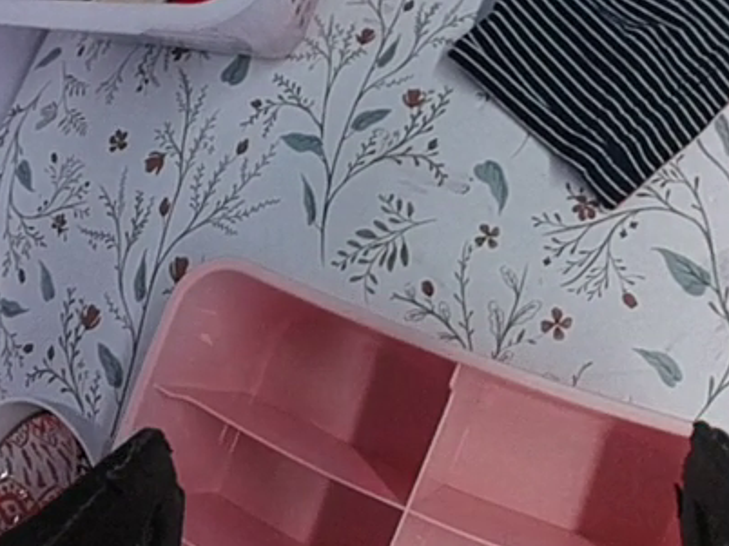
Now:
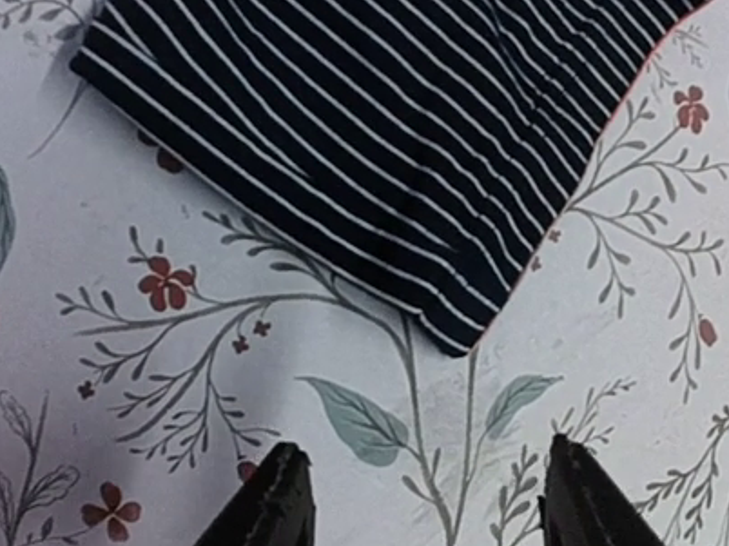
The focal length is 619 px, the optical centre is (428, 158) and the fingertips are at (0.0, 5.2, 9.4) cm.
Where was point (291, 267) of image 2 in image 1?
[645, 194]
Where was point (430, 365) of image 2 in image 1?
[720, 241]
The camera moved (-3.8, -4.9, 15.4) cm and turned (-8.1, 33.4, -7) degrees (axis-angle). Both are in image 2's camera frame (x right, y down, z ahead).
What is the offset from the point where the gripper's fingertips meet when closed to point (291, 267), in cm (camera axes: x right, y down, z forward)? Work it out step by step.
Match in image 1: (645, 194)
Lens distortion: small
Corrected for the turn = (645, 194) rotated by (8.1, -33.4, 7) degrees = (273, 107)
Shift in y = 107 − 267 = -160 px
Pixels from centre = 107 − 158 = -51 px
Depth = (focal length × move down − pixels from centre × move ahead) / shift = (619 × (-4.9) − (-51) × 15.4) / (-160) = (-3033.1 − (-785.4)) / (-160) = -2247.7 / (-160) = 14.0 cm
Right of the camera = (x − centre x) × depth / focal length = (291 − 428) × 14.0 / 619 = -3.1 cm
Down from the camera = (y − centre y) × depth / focal length = (267 − 158) × 14.0 / 619 = 2.5 cm
Offset = (right, down, depth) − fingertips = (-3.1, 2.5, 14.0) − (0.0, 5.2, 9.4) = (-3.1, -2.7, 4.6) cm
Between the fingers? no
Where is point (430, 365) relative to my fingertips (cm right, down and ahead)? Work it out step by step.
Match in image 1: (720, 241)
Lens distortion: large, but it mostly cancels out here
Corrected for the turn = (720, 241) rotated by (8.1, -33.4, 7) degrees = (333, 158)
Shift in y = 158 − 365 = -207 px
Pixels from centre = 158 − 158 = 0 px
Depth = (focal length × move down − pixels from centre × move ahead) / shift = (619 × (-4.9) − 0 × 15.4) / (-207) = (-3033.1 − 0) / (-207) = -3033.1 / (-207) = 14.7 cm
Right of the camera ≈ 0.1 cm
Down from the camera ≈ 5.1 cm
Offset = (right, down, depth) − fingertips = (0.1, 5.1, 14.7) − (0.0, 5.2, 9.4) = (0.1, -0.1, 5.3) cm
Between the fingers? no
